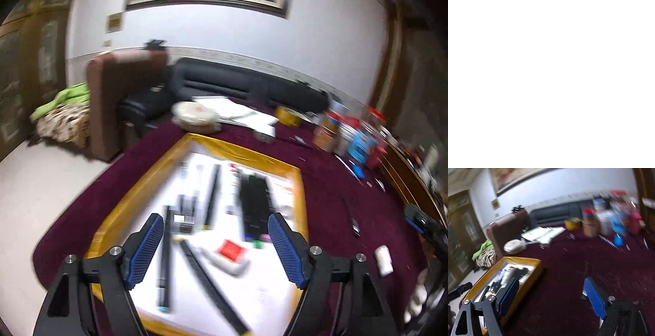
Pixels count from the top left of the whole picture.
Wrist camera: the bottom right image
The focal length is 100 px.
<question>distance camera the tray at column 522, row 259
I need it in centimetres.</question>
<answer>37.4 centimetres.</answer>
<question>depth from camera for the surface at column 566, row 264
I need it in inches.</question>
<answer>13.3 inches.</answer>
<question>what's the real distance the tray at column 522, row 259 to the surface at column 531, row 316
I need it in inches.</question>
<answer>9.0 inches.</answer>
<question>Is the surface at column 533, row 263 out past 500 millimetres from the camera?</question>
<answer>Nope.</answer>
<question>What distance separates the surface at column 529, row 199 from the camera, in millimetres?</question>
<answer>1771 millimetres.</answer>
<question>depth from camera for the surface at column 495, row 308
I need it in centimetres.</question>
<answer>6.0 centimetres.</answer>
